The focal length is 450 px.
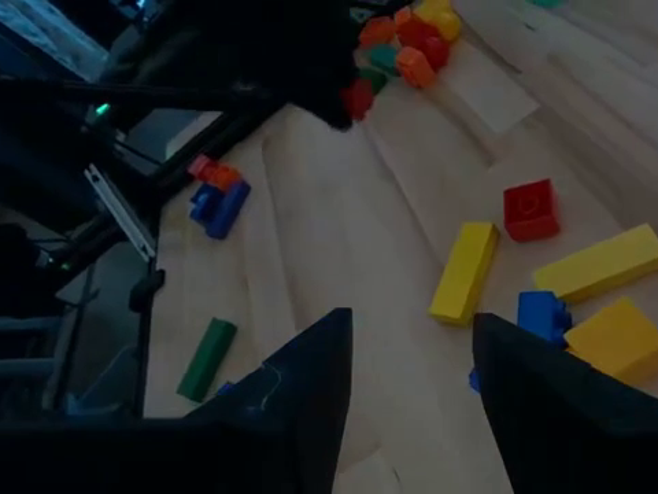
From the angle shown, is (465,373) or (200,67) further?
(200,67)

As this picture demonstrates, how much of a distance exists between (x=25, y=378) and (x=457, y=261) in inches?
67.42

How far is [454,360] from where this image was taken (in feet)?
0.935

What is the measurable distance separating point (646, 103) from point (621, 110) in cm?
1.6

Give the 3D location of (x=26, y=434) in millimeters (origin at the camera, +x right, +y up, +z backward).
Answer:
(-24, -15, -38)

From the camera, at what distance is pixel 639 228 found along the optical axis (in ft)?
0.785

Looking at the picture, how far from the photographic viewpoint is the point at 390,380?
30.8 cm

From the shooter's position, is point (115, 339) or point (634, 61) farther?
point (115, 339)

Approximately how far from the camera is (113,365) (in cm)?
190.8

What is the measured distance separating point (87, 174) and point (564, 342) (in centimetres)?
63.1

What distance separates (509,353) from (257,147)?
573 millimetres

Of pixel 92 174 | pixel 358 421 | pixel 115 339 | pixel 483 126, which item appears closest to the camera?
pixel 358 421

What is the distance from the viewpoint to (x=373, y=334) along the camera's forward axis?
0.337m

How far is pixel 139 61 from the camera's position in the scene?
3.194 ft

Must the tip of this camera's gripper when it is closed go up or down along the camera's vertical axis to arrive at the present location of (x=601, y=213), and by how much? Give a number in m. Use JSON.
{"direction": "up", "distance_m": 0.041}

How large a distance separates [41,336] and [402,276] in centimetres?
176.8

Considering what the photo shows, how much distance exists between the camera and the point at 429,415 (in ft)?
0.910

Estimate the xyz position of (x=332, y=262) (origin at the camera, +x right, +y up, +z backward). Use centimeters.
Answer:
(0.4, -1.4, -40.7)

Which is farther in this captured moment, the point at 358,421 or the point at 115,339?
the point at 115,339

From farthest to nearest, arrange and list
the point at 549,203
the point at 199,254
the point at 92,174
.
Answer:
the point at 92,174 > the point at 199,254 > the point at 549,203

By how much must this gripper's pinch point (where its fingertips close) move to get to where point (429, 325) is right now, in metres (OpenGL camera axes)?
(0.050, -0.037, -0.203)

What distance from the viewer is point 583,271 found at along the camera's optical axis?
0.247 metres

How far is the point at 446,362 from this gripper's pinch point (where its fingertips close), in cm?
19.8

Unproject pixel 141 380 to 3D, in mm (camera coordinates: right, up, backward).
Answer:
(-197, -142, -494)

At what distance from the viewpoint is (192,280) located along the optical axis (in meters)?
0.537

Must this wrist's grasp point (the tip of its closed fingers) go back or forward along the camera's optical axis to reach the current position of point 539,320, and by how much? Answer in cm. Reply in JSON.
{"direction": "forward", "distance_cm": 12.5}

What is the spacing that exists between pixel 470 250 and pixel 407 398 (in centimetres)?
10.9
